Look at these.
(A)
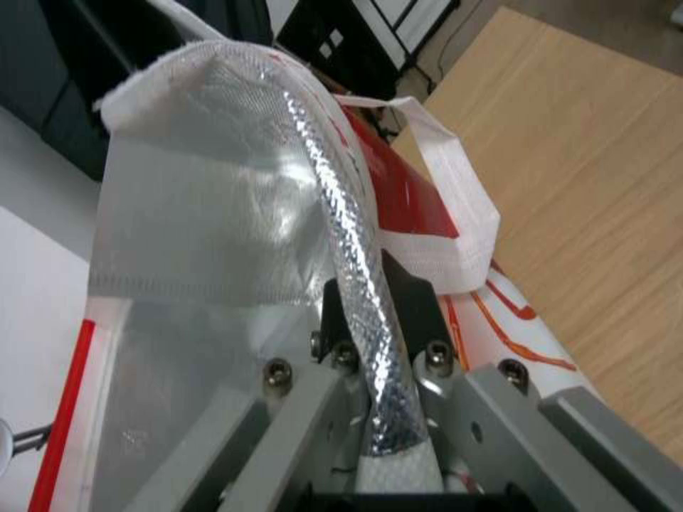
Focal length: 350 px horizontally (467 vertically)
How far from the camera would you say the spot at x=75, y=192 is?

79.4 cm

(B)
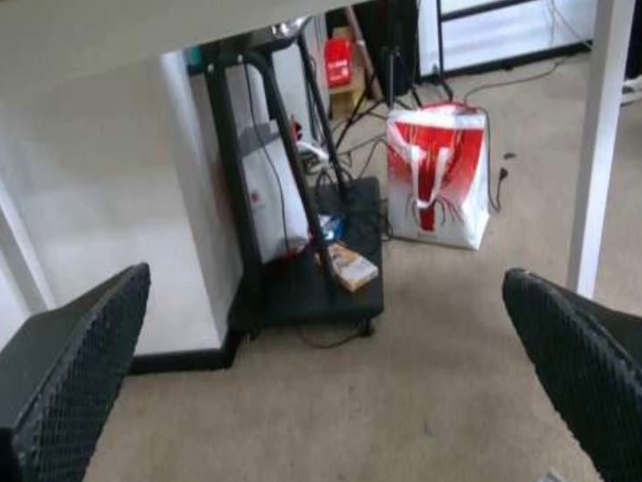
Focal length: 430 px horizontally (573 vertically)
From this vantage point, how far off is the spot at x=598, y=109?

68.7 cm

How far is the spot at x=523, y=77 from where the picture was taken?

254.2 cm

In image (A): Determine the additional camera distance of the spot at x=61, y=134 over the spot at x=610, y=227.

43.5 cm

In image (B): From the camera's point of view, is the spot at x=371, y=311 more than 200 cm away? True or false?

false

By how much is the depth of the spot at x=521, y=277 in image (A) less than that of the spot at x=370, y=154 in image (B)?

159.8 cm

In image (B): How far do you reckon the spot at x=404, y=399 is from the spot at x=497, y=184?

90.6 cm

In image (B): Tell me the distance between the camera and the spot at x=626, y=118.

183.1 cm

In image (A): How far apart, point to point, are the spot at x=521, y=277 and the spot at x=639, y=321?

10.4 cm

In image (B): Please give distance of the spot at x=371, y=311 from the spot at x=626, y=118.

143.3 cm

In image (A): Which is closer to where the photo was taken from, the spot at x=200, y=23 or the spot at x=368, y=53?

the spot at x=200, y=23

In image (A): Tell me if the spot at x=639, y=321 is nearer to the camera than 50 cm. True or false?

true

